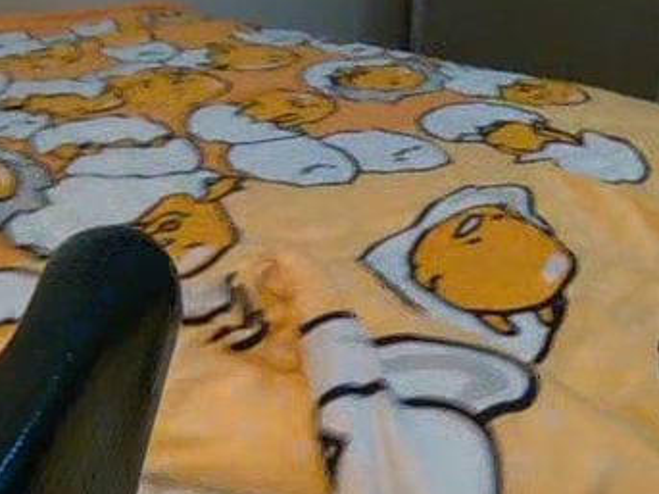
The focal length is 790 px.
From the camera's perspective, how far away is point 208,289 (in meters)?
0.44

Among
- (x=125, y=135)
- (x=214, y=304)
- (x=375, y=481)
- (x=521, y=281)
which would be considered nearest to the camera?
(x=375, y=481)

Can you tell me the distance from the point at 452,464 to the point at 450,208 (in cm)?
31.8

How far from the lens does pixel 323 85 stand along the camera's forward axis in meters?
0.91

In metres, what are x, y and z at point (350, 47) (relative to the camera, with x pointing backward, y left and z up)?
(-1.093, -0.030, 0.278)

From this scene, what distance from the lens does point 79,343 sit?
0.251ft

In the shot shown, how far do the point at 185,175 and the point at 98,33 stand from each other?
586 mm

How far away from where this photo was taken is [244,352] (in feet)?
1.29

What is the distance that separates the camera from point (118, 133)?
2.505 feet

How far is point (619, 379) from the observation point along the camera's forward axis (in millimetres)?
406

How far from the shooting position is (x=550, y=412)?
324 millimetres

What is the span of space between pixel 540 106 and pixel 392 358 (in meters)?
0.57

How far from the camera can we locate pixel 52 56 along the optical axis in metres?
1.03

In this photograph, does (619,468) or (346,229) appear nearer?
(619,468)

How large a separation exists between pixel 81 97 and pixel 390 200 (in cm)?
42.9

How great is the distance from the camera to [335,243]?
1.789 feet

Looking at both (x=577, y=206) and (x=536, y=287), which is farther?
(x=577, y=206)

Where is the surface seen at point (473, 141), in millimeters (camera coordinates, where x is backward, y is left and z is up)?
(-737, -136, 100)

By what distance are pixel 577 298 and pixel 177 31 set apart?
87.0cm

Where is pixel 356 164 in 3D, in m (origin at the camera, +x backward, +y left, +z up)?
(-0.688, -0.024, 0.072)

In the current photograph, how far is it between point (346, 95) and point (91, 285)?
0.81 metres

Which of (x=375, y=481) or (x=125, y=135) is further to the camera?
(x=125, y=135)

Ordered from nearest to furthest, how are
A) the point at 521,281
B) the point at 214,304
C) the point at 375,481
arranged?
the point at 375,481
the point at 214,304
the point at 521,281
